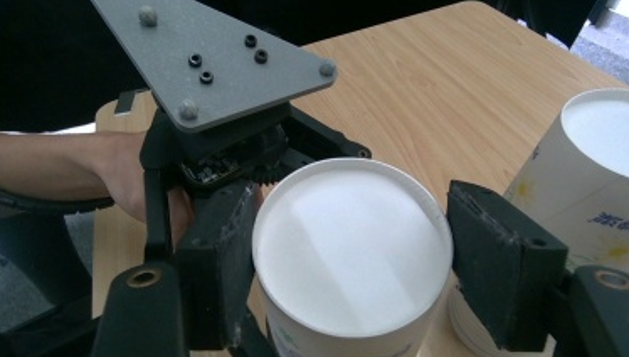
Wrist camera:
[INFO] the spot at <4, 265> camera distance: 110.0 cm
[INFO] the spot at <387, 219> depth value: 9.2 cm
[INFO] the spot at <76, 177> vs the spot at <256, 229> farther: The spot at <76, 177>
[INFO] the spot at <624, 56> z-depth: 145.3 cm
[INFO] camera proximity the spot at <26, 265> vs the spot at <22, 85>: The spot at <26, 265>
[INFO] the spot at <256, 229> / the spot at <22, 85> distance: 132.0 cm
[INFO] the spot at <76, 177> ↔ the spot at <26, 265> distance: 32.3 cm
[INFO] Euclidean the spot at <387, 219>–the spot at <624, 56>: 190.0 cm
